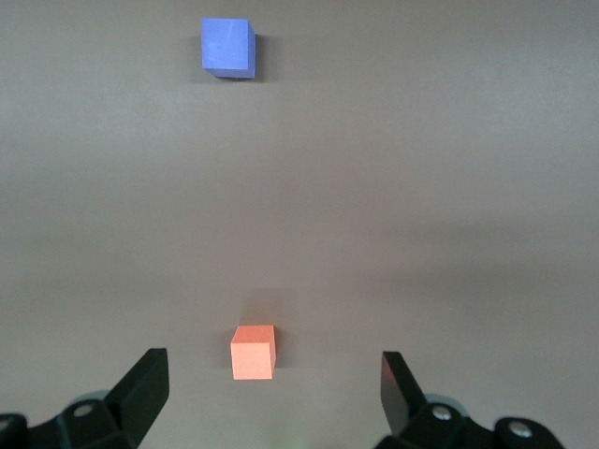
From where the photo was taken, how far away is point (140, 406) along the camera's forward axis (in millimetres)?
125

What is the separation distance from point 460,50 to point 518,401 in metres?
0.581

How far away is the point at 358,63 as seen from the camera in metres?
0.510

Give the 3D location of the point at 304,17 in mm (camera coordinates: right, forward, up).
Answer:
(4, 499, 290)

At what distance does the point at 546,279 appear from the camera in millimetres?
570

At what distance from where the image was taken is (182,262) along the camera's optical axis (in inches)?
22.74

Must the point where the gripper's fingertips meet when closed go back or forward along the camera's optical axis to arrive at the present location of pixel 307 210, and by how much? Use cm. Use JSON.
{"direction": "forward", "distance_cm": 39.2}

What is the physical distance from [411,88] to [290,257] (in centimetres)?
30.7

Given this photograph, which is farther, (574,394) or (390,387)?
(574,394)

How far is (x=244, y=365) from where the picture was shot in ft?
1.817

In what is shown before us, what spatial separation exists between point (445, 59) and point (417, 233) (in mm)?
253

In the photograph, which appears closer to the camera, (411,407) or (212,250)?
(411,407)

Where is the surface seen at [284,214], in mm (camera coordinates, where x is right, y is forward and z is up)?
(-26, 558, 17)

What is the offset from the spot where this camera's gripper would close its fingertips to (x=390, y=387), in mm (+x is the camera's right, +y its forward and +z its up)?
(43, -32, 1)

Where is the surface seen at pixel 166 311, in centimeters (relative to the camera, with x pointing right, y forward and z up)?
(-22.4, 59.6, -14.1)

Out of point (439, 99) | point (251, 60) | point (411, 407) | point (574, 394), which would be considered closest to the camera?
point (411, 407)

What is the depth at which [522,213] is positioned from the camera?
0.549m

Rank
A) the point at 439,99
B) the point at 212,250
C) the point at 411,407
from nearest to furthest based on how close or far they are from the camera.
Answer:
the point at 411,407
the point at 439,99
the point at 212,250

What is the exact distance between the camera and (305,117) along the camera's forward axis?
0.527 meters

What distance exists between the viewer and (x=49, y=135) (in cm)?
54.0

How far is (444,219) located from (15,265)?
0.688m

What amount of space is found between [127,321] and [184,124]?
33.8cm

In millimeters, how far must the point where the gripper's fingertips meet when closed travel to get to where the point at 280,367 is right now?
485

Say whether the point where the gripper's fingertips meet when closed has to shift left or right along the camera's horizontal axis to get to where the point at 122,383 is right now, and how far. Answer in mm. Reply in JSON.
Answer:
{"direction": "left", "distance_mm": 50}

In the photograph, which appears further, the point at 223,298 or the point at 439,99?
the point at 223,298

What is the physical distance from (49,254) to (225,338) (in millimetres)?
314

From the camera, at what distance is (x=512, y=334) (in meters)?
0.591
